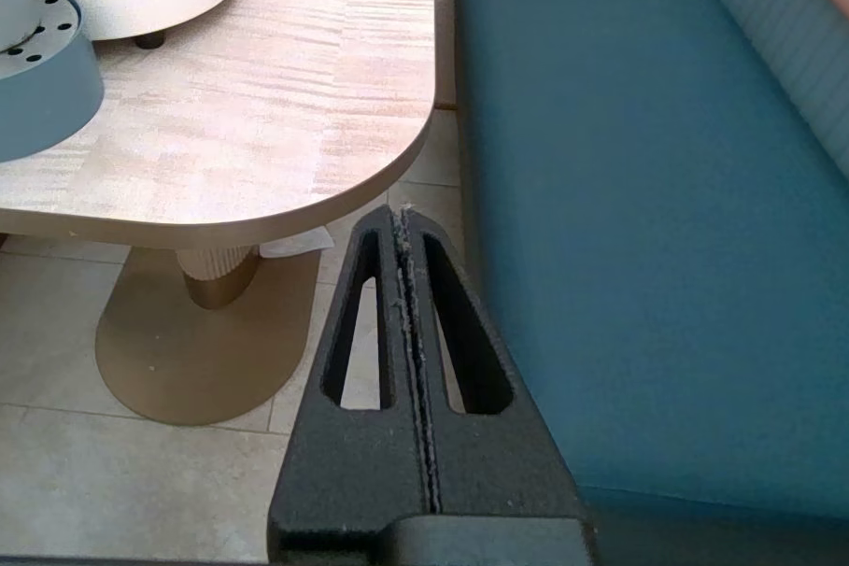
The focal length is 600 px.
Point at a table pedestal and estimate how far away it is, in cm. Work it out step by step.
Pixel: (199, 347)
Endpoints: (98, 327), (304, 341)
Size in the image = sqrt((304 - 98)^2 + (341 - 327)^2) = 206 px
Actual size: about 38.3 cm
Depth = focal length * actual size / size in the image = 600 * 38.3 / 206 = 111.6 cm
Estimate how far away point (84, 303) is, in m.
1.145
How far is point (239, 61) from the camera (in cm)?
41.3
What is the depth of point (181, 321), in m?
1.111
